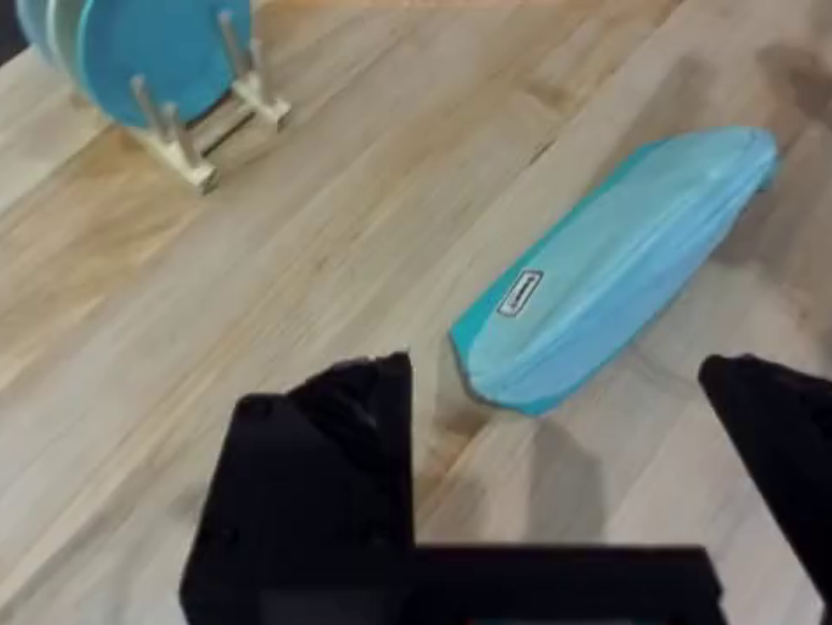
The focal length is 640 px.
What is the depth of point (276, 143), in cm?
43.8
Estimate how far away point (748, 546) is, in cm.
38.1
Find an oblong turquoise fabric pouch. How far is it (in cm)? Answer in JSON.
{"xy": [613, 265], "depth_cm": 33.9}
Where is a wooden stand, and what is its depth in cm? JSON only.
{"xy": [185, 153], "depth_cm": 39.4}
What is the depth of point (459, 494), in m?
0.376
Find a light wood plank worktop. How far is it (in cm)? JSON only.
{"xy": [120, 334], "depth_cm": 38.8}
